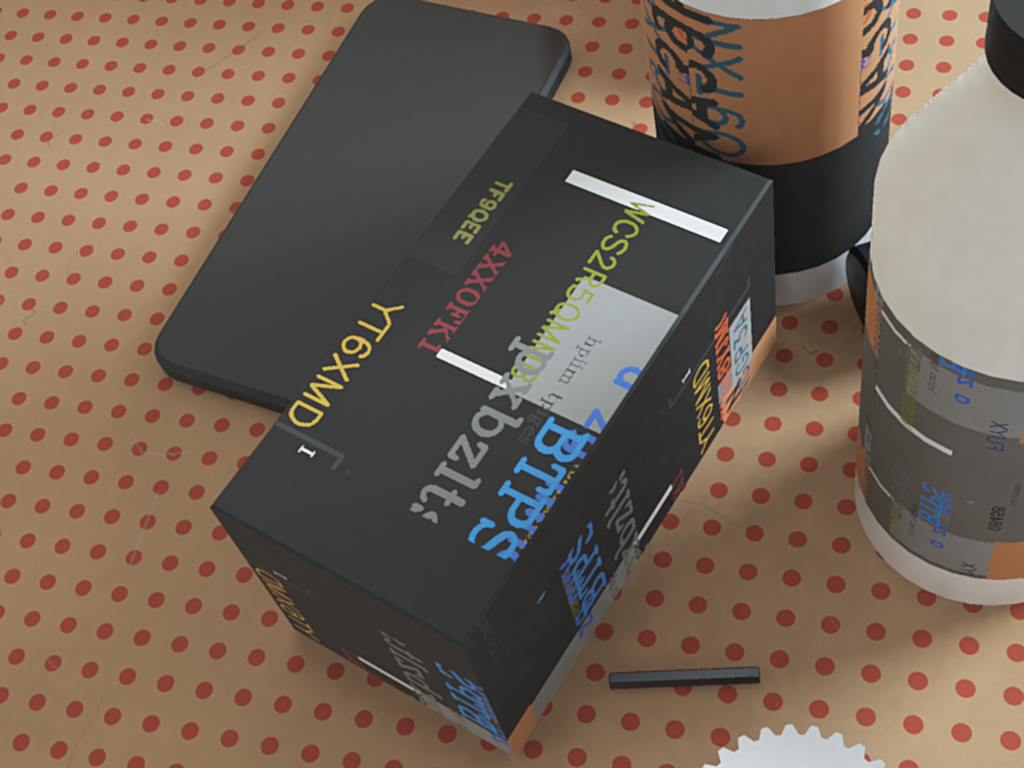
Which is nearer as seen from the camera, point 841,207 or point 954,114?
point 954,114

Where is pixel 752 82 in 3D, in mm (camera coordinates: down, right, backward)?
(-71, 56, -358)

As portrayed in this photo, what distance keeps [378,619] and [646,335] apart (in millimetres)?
88

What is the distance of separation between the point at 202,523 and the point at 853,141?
203 mm

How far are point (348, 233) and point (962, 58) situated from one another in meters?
0.20

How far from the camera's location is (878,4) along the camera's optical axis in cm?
35.0

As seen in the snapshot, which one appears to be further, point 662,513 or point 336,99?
point 336,99

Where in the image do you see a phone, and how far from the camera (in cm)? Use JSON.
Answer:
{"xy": [352, 191], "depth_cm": 47.0}

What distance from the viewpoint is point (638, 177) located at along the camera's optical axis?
0.37 meters

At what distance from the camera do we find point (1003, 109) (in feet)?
0.86

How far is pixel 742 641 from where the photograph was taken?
38.2 centimetres

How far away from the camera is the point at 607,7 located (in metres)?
0.51

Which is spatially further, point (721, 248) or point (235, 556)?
point (235, 556)

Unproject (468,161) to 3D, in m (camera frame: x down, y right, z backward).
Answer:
(-0.068, -0.013, -0.469)

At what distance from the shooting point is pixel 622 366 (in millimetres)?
346

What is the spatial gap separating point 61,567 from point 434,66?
0.20 m

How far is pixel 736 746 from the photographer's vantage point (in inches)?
14.48

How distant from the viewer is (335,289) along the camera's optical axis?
451 millimetres
